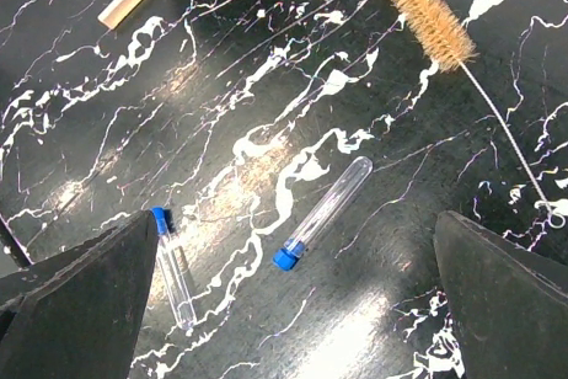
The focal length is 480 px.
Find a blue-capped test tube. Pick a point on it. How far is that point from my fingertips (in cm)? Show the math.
Where the fingertips would meet: at (294, 222), depth ~ 14.9 cm
Blue-capped test tube: at (346, 187), depth ~ 30.6 cm
Ahead = object depth - fingertip depth = 30.6 - 14.9 = 15.7 cm
Right of the fingertips ~ 3.1 cm
Down from the fingertips ~ -0.1 cm
Total distance = sqrt(ahead**2 + right**2 + down**2) = sqrt(15.7**2 + 3.1**2 + (-0.1)**2) = 16.0 cm
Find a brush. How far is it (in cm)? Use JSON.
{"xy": [444, 39], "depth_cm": 29.7}
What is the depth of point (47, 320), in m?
0.08
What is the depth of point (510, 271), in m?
0.10
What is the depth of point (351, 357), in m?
0.29
